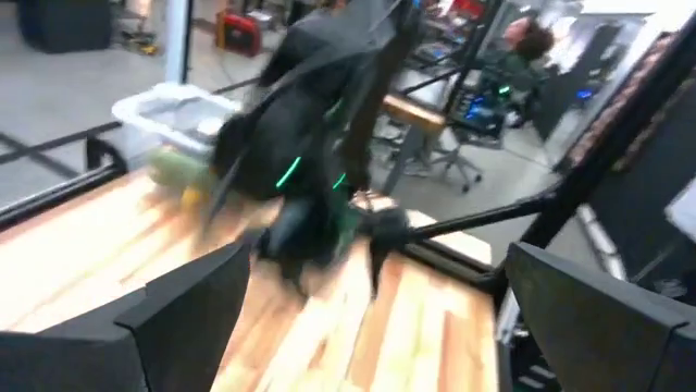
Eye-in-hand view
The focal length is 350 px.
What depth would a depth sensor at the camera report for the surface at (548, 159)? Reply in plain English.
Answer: I'd estimate 13.5 ft.
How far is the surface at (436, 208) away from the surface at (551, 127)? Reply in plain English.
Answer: Roughly 9.3 ft in a straight line.
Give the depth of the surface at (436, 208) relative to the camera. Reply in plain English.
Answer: 8.1 ft, roughly.
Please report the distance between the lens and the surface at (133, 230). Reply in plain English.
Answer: Roughly 1.8 ft.
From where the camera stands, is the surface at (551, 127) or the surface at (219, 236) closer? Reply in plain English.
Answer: That would be the surface at (219, 236).
